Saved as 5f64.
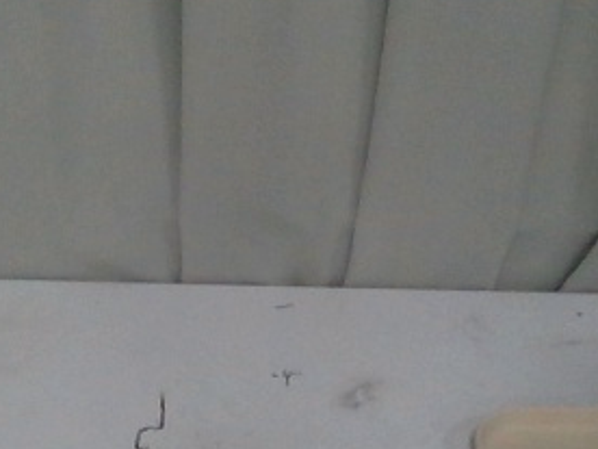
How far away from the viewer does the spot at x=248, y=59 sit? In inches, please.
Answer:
20.3 inches.
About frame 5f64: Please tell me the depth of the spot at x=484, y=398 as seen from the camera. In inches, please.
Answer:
20.9 inches.
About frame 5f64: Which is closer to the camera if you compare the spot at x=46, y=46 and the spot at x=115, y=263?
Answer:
The spot at x=46, y=46.
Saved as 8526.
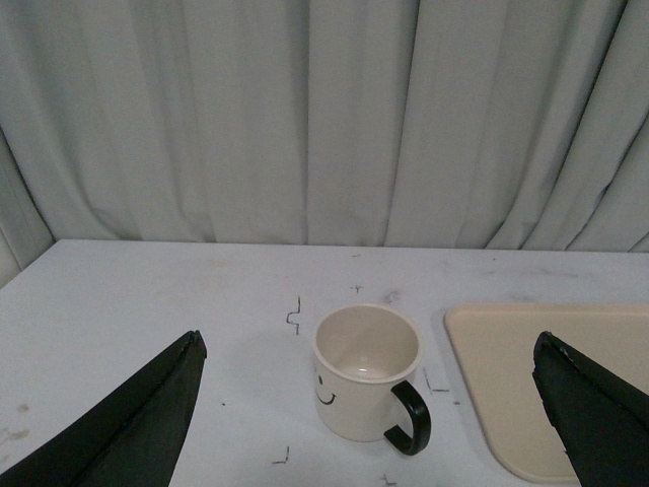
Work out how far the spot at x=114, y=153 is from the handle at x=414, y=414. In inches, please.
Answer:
19.1 inches.
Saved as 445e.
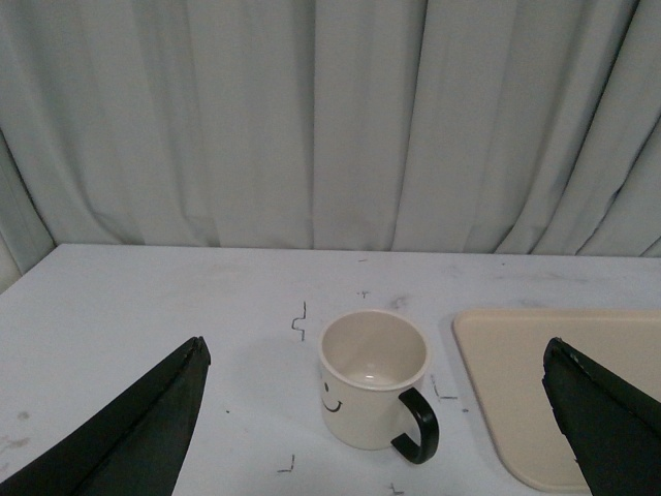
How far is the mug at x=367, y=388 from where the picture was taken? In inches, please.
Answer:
11.9 inches.
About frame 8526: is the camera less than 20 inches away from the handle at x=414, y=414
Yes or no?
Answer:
Yes.
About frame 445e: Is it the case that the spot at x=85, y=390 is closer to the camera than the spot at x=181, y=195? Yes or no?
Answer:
Yes.
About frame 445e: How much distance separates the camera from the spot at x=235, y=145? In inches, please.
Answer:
20.1 inches.
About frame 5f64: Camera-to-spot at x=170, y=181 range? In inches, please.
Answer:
22.2 inches.
